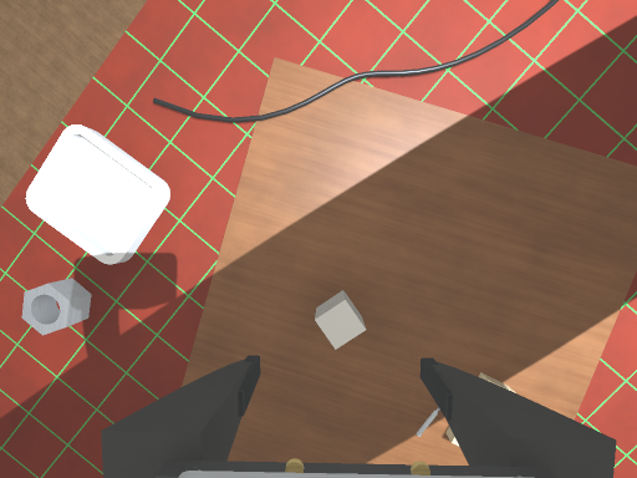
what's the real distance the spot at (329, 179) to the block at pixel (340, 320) 112 millimetres
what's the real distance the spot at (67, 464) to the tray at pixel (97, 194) 254 millimetres
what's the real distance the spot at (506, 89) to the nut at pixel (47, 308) 422 millimetres
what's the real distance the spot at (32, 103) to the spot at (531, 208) 1721 millimetres
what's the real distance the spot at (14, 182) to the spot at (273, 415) 1604 millimetres
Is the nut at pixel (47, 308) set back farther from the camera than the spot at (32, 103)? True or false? false
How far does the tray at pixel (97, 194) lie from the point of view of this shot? 228 millimetres
